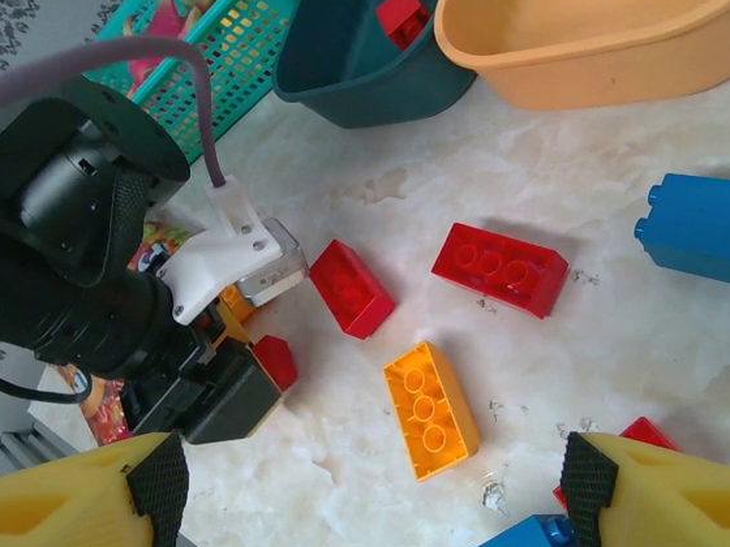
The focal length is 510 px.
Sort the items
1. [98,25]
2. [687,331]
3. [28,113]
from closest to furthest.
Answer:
[28,113], [687,331], [98,25]

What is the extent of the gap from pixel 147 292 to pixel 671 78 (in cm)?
27.1

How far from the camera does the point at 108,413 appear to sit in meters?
0.433

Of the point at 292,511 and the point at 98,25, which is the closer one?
the point at 292,511

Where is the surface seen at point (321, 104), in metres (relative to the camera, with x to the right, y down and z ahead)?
(-0.030, -0.118, 0.358)

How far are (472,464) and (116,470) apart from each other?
0.696 ft

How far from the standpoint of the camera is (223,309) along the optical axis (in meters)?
0.345

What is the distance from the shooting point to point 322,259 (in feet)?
1.140

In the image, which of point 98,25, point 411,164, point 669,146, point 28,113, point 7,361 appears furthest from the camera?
point 98,25

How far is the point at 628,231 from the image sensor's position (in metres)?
0.244

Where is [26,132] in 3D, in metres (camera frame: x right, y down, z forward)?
(-0.122, -0.051, 0.185)

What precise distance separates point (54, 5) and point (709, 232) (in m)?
0.844

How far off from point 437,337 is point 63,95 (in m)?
0.213

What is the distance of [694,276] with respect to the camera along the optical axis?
219 mm

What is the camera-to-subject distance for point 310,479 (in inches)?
12.58

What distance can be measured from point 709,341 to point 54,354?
0.960 ft

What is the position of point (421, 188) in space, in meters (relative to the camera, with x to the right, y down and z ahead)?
(0.038, -0.057, 0.343)

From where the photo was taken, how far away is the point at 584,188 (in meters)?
0.266

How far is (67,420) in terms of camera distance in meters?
0.574

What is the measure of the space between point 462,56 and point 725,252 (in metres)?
0.151

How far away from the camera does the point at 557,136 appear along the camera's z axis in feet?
0.944

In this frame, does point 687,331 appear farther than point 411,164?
No

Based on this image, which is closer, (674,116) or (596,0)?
(674,116)
